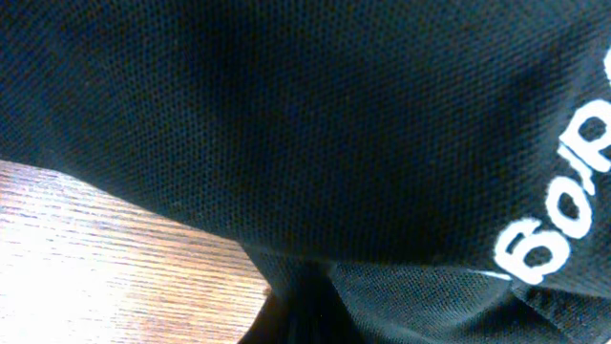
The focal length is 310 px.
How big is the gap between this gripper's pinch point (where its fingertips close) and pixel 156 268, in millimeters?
46

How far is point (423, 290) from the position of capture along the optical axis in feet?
0.305

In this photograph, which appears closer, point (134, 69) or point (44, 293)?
point (134, 69)

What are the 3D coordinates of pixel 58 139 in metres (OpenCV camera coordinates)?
(-0.054, -0.007, 0.068)

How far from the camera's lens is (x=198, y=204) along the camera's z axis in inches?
2.38

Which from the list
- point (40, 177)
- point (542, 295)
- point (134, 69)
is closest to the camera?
point (134, 69)

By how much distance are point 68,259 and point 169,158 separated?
0.206 ft

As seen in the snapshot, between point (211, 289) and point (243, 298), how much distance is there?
1.1 centimetres

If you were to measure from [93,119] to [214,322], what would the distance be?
0.077 metres

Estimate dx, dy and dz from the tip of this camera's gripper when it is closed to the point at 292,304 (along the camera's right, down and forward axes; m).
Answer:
(-0.002, -0.005, -0.025)

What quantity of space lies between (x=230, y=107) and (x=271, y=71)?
0.010 meters

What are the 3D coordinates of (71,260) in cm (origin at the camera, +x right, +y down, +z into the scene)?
(-7.0, 2.7, 9.3)

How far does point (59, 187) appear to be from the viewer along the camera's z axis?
8.3cm

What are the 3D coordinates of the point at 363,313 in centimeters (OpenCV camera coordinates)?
(2.0, 4.7, 10.1)

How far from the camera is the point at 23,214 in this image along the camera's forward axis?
8.6 centimetres

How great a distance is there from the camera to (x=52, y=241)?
90mm

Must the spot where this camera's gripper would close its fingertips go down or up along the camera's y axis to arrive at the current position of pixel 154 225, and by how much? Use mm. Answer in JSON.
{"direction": "up", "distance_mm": 19}

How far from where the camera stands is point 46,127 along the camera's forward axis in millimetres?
67

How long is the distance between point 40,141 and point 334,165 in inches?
2.62

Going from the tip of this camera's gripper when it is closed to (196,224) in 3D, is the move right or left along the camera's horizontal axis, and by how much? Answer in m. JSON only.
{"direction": "left", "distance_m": 0.021}

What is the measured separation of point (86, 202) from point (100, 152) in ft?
0.098

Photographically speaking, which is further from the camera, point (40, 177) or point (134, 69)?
point (40, 177)

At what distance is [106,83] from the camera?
0.198 feet

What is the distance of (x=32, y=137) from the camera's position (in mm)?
69

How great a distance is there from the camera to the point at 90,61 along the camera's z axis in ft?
0.197

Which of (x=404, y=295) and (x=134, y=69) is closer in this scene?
(x=134, y=69)

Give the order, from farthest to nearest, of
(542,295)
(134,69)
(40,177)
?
(542,295)
(40,177)
(134,69)
